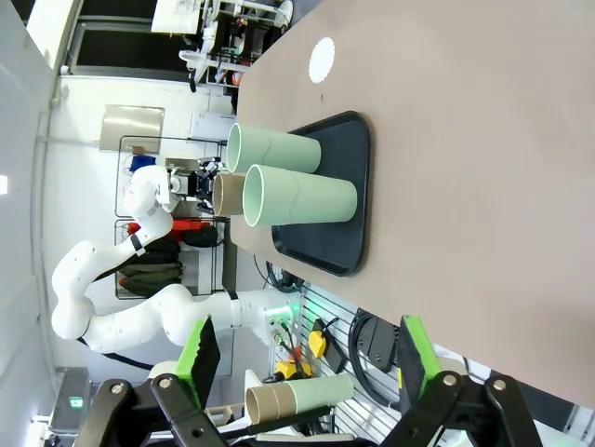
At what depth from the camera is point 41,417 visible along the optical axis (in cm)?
267.4

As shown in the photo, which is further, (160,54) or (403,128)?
(160,54)

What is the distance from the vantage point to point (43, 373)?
3.10 m

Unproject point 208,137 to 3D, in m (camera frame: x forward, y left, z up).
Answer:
(3.985, 1.137, 1.200)

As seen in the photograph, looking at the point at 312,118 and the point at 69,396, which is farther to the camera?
the point at 69,396

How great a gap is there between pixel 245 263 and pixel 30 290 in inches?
105.73

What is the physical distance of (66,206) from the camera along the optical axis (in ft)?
11.53

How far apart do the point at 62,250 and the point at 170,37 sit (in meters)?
3.19

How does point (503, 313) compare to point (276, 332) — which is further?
point (276, 332)

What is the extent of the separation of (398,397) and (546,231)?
495 mm

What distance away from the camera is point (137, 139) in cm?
378.9

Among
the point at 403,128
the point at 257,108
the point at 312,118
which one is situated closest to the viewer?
the point at 403,128

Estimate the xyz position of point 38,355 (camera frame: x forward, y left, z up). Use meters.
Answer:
(3.039, 3.212, -1.495)

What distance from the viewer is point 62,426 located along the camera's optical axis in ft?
9.29

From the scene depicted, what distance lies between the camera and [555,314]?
0.24 metres

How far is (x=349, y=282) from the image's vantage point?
0.53 meters

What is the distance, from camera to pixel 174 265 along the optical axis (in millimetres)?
3942

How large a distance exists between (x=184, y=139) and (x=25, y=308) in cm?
288.8

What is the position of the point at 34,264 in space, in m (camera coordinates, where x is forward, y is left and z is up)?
(3.159, 3.206, -0.379)

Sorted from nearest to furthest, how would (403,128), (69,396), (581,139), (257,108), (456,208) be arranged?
(581,139), (456,208), (403,128), (257,108), (69,396)

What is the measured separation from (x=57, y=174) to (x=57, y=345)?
229.6 centimetres

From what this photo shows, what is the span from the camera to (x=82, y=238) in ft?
11.96

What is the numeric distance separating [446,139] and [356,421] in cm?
68.2
